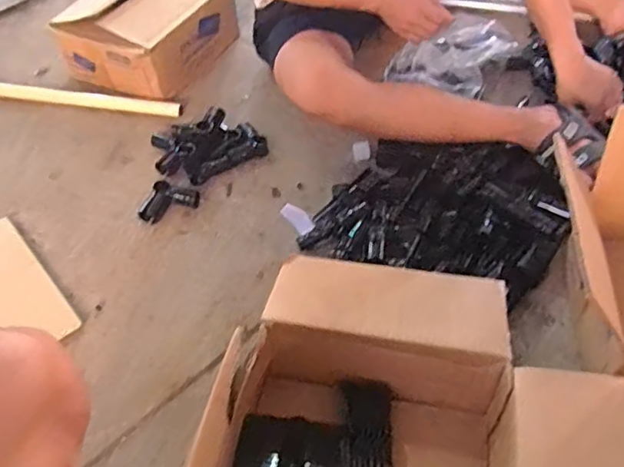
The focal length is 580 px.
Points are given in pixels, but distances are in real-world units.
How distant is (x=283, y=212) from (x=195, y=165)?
0.697 feet

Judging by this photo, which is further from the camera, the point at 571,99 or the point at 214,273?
the point at 571,99

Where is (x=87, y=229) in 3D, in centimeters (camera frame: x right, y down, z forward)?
(-39.3, -0.7, 101.3)

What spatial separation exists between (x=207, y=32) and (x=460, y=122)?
61.9 centimetres

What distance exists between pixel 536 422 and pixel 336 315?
25.7 centimetres

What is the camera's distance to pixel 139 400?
0.796m

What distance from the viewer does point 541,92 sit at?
121.7 centimetres

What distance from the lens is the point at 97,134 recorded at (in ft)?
3.817

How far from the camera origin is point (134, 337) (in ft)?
2.822

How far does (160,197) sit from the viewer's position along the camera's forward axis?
3.347ft

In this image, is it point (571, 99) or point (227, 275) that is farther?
point (571, 99)

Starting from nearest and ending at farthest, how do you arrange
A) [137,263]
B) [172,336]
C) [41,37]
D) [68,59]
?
[172,336] → [137,263] → [68,59] → [41,37]

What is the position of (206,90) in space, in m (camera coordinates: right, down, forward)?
(-0.229, -0.310, 1.254)

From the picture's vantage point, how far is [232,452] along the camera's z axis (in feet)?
2.274

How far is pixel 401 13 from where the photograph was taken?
3.492ft

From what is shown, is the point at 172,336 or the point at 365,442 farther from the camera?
the point at 172,336

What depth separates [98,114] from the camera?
3.914ft

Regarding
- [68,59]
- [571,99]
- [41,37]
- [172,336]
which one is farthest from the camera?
[41,37]

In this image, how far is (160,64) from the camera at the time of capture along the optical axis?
1191 millimetres

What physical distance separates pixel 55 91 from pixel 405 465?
1048 millimetres

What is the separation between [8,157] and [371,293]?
0.813m

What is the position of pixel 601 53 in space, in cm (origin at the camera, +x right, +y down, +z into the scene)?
(63.4, -39.5, 127.0)

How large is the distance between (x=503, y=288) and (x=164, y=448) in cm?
49.4
